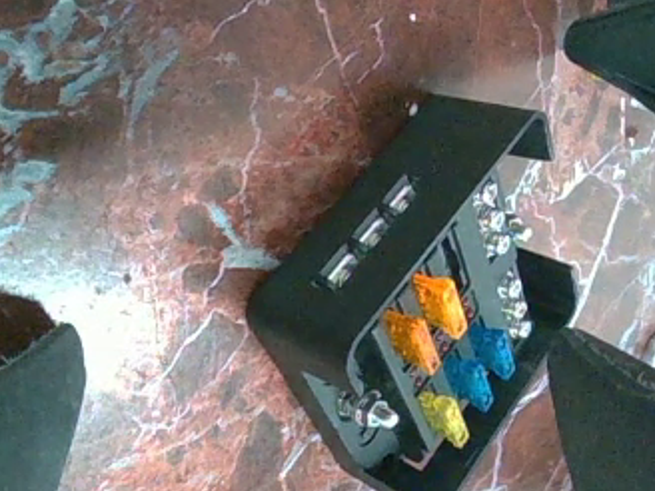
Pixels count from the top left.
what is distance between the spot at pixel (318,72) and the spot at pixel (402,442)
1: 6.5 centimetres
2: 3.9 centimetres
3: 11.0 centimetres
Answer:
3
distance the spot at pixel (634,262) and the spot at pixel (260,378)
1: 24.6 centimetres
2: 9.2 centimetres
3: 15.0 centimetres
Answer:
1
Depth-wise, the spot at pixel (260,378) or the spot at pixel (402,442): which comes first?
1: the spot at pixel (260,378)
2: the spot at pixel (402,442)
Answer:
1
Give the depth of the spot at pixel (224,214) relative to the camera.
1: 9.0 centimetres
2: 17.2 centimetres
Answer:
2
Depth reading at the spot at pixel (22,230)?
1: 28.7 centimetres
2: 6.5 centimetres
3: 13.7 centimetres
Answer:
3
